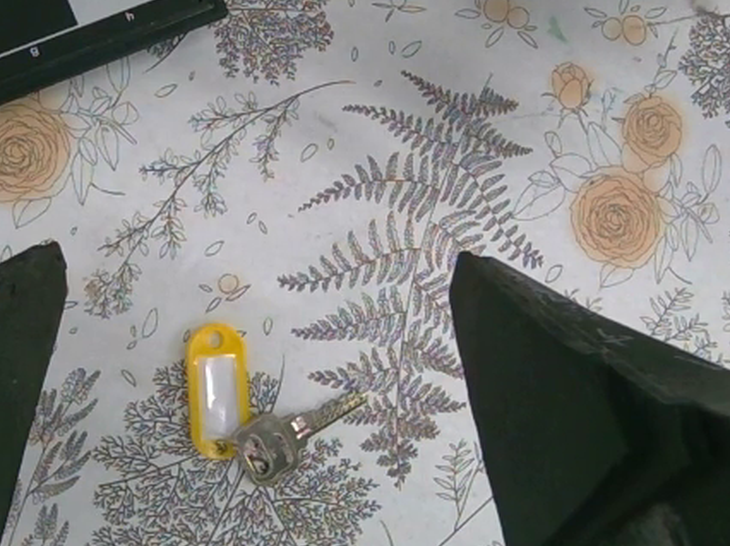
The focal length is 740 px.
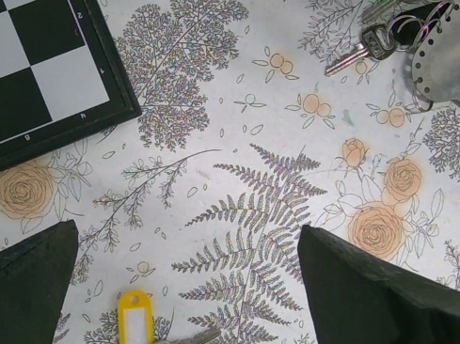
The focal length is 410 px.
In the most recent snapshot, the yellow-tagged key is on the left.
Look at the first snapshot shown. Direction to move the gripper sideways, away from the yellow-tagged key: right.
